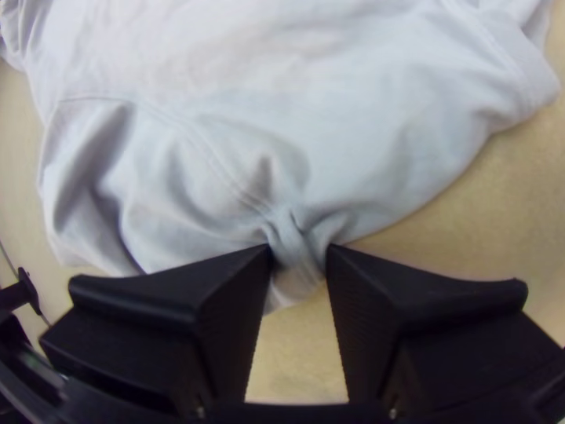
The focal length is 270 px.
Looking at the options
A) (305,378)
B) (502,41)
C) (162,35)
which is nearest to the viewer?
(502,41)

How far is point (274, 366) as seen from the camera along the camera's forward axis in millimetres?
143

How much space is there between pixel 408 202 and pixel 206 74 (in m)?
0.104

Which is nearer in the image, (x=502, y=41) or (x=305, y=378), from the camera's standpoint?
(x=502, y=41)

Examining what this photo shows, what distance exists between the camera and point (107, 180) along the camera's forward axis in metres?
0.126

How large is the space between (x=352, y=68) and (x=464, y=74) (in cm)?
4.9

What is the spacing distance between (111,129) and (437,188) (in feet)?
0.531

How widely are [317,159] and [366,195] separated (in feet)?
0.079

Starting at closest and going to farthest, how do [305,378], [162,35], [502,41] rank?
[502,41], [162,35], [305,378]

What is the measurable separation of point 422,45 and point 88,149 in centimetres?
17.6

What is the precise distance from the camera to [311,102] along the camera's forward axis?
0.337 ft

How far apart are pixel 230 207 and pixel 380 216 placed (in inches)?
2.47

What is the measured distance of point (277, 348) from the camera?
139 mm

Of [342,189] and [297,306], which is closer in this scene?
[342,189]

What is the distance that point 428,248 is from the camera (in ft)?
0.363

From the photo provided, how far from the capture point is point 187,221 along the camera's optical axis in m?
0.119

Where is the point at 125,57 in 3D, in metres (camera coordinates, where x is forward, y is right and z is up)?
(0.112, -0.088, 0.081)

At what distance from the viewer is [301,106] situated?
0.104 meters

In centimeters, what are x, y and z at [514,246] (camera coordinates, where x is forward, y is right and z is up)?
(10.1, 11.9, -2.3)

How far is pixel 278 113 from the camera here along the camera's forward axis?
0.349ft

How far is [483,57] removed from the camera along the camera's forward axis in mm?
79

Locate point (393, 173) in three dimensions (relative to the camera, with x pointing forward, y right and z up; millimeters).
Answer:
(98, 43, 14)
